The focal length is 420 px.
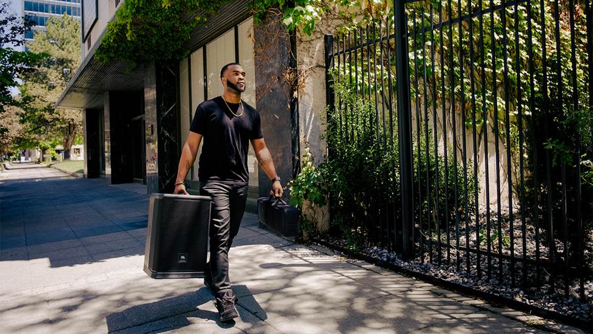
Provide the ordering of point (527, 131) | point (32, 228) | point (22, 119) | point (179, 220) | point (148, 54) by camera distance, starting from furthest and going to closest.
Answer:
point (22, 119), point (148, 54), point (32, 228), point (527, 131), point (179, 220)

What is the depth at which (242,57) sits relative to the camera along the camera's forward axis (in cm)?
869

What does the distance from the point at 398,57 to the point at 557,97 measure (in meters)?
1.55

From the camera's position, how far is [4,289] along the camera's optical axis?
4086mm

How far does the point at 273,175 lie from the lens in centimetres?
364

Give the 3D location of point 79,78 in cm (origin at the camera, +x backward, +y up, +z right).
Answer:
(-1466, 308, -756)

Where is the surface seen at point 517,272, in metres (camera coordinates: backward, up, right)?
(-4.00, -1.01, 2.10)

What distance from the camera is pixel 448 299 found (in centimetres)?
351

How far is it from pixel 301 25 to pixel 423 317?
158 inches

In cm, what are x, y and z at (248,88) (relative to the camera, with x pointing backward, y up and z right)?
(-857, 160, -97)

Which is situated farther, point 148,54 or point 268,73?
point 148,54

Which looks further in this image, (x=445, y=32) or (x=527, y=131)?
(x=445, y=32)

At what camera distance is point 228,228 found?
3307 mm

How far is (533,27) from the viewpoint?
6.88 m

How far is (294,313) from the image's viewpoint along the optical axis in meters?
3.26

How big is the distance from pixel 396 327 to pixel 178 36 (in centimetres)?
858

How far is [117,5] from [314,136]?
30.6 feet

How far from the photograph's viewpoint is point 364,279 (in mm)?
4078

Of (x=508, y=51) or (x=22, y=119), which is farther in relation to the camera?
(x=22, y=119)

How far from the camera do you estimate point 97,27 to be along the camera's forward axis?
15.9 metres

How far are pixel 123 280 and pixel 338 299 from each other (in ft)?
7.22

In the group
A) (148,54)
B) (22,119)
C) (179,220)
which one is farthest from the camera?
(22,119)

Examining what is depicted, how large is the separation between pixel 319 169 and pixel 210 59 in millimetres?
5848
